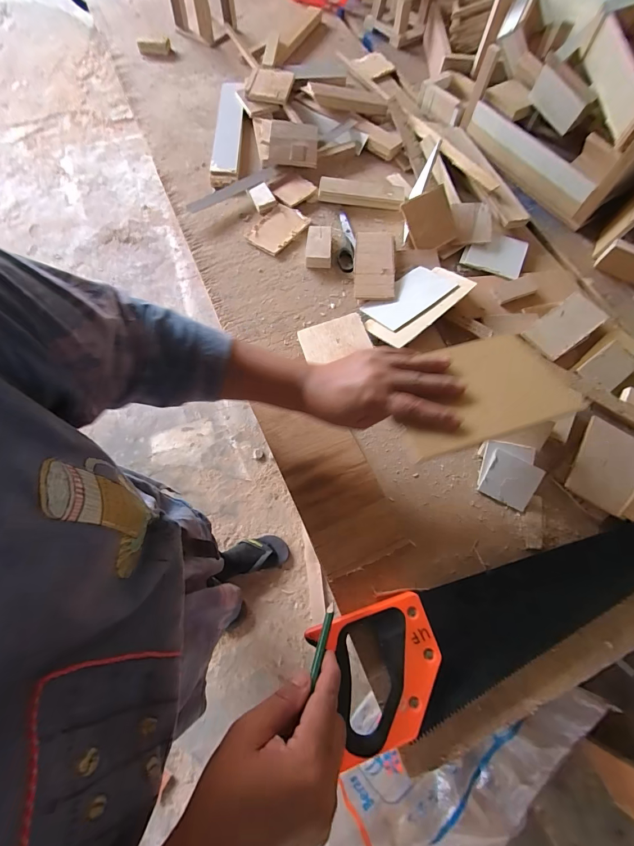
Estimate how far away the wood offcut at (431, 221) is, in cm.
52.3
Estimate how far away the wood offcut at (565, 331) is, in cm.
47.3
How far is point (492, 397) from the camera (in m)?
0.33
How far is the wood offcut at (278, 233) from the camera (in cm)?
54.7
